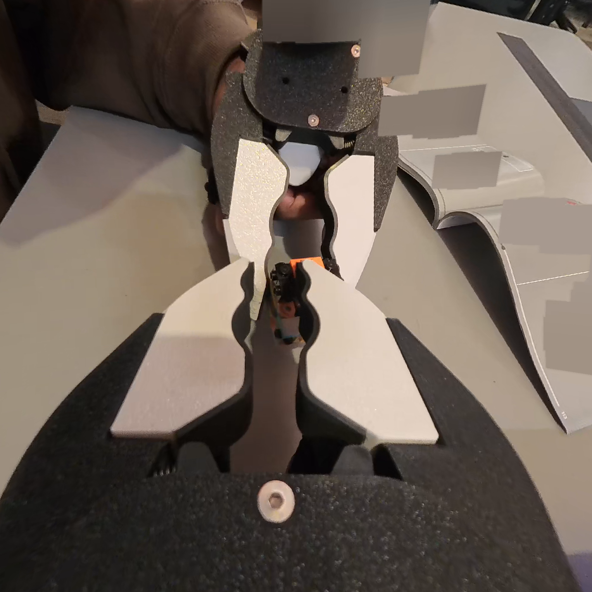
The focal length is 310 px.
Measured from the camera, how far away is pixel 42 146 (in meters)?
0.249

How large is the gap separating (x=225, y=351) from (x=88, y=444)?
0.112 feet

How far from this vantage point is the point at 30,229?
199 millimetres

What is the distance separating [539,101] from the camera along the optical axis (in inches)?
17.53

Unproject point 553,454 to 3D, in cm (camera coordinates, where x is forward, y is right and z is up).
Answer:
(20.8, 15.8, -9.6)

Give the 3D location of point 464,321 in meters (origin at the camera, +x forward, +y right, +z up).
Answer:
(0.241, 0.124, -0.017)

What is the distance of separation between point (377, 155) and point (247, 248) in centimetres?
8.6

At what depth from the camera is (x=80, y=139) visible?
0.800ft

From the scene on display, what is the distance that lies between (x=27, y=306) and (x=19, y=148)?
0.140m

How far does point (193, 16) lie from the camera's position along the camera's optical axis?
0.206 m

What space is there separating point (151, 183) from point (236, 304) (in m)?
0.195

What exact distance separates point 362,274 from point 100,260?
0.611ft

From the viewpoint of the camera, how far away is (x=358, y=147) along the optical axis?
16.5 cm

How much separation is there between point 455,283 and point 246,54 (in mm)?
216

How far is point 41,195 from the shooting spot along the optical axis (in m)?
0.213

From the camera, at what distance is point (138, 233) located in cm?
21.6

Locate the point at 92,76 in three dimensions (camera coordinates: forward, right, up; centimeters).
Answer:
(23.7, -16.6, 18.1)

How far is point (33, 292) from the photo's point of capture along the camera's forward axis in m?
0.181
